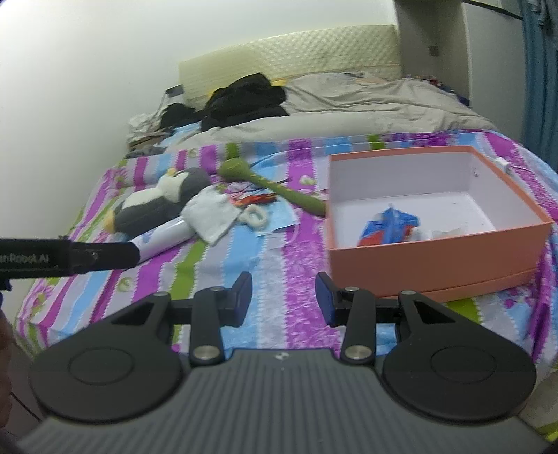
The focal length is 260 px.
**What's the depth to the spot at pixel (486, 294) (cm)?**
28.1cm

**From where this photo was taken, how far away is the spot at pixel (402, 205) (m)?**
0.521m

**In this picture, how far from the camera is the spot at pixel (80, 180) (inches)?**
50.8in

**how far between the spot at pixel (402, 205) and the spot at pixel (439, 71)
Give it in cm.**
202.2cm

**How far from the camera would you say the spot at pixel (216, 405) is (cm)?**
4.3cm

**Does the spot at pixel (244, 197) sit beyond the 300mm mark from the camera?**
yep

